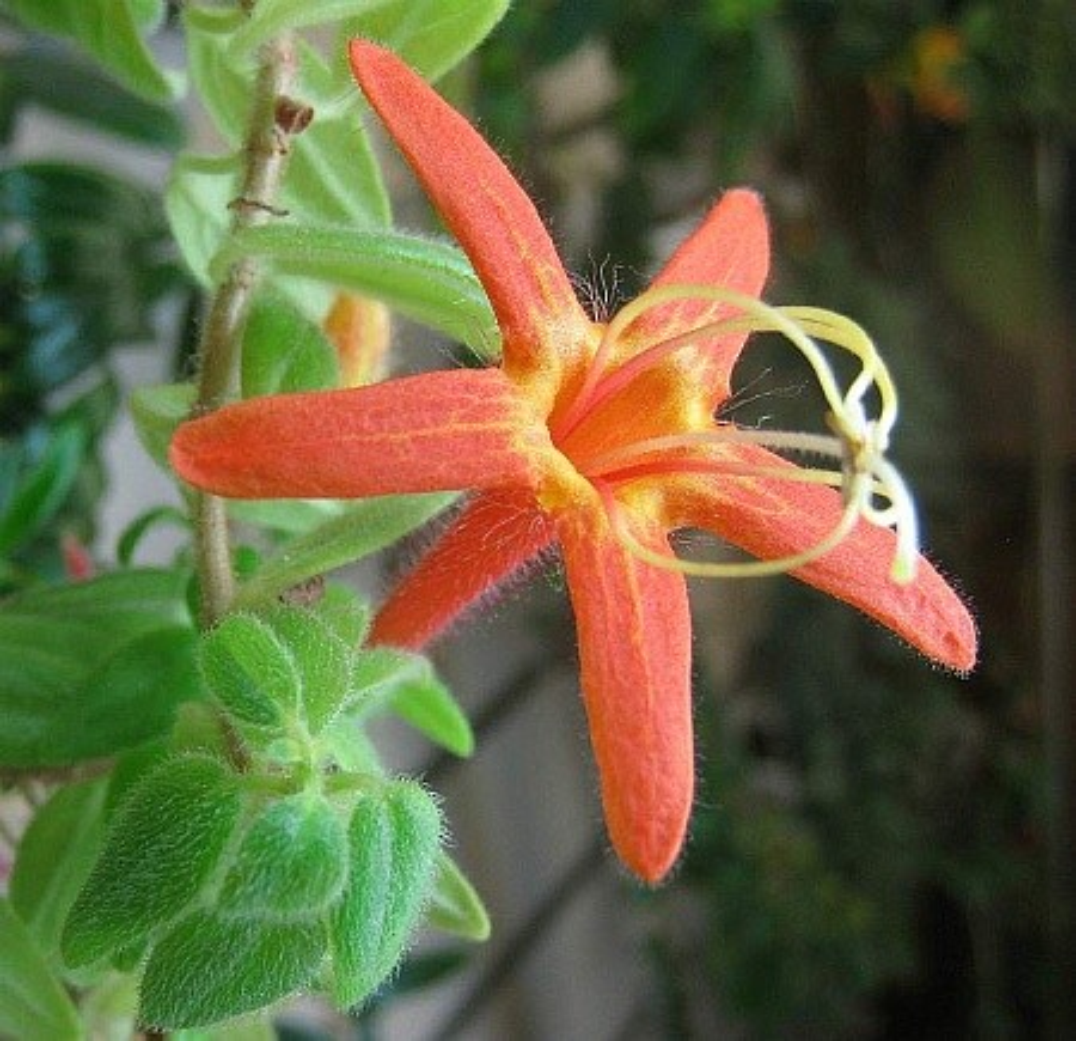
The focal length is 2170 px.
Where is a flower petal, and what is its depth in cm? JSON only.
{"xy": [634, 685], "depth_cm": 13.2}
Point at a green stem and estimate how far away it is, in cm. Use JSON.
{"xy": [237, 300], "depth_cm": 15.0}
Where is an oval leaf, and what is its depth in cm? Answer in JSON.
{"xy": [378, 274], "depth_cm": 14.8}
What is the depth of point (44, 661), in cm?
16.3
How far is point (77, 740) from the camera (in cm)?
15.6
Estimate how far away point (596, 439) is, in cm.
15.0
